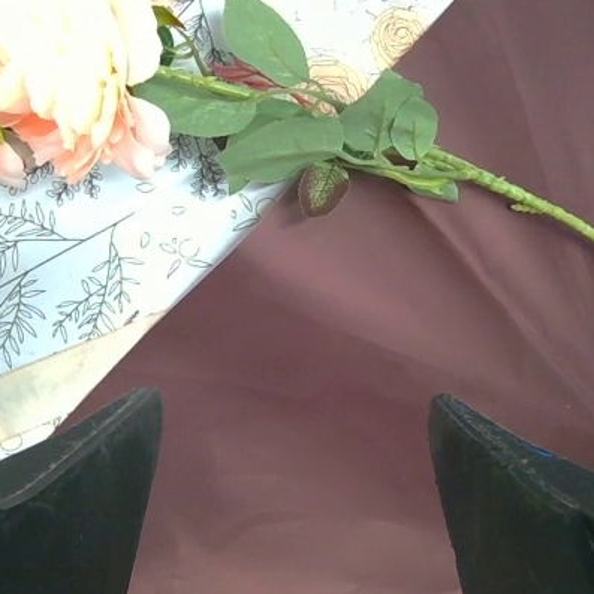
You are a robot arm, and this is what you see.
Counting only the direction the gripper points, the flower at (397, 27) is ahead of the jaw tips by 17.6 cm.
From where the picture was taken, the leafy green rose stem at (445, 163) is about 24.6 cm away.
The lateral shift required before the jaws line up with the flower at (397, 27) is 4.2 cm to the right.
